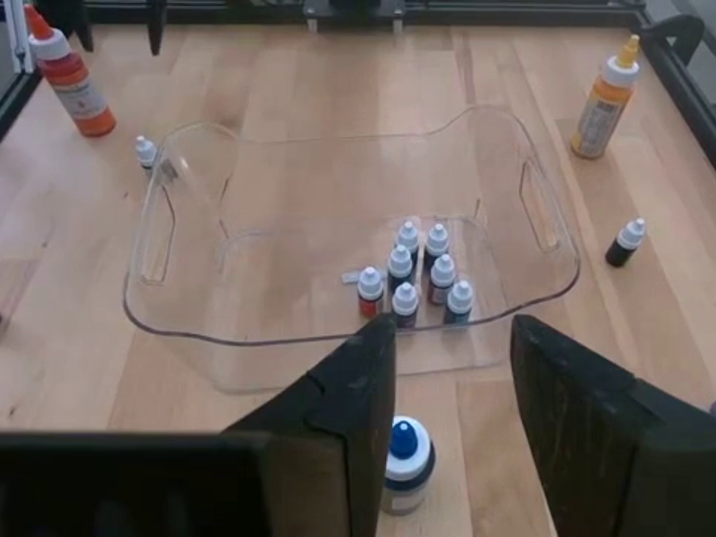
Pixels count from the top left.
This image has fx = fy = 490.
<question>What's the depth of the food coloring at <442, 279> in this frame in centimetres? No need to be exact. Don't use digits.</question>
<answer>thirty-five centimetres</answer>
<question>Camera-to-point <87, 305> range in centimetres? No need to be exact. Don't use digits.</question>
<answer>thirty-nine centimetres</answer>
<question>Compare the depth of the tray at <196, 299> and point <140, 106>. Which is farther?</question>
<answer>point <140, 106></answer>
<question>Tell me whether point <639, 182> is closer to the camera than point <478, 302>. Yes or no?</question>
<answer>no</answer>
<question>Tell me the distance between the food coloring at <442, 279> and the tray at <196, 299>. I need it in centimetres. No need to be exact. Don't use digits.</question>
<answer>nineteen centimetres</answer>
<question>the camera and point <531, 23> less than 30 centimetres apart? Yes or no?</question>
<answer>no</answer>
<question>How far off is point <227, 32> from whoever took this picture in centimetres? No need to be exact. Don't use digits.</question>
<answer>sixty-four centimetres</answer>
